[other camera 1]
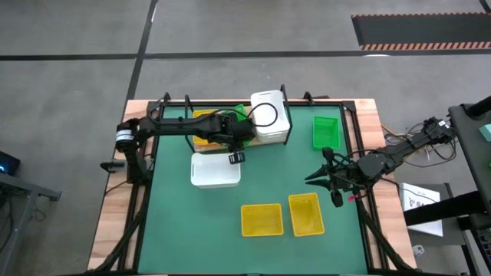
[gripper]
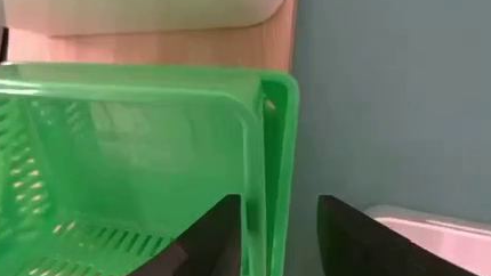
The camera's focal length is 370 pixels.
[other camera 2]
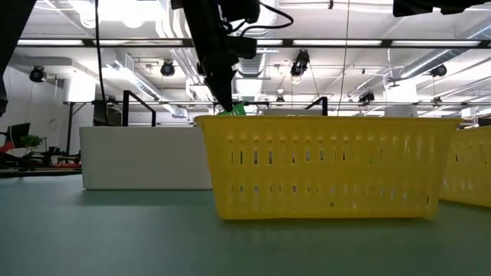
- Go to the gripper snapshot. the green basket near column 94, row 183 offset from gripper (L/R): 10.4cm left
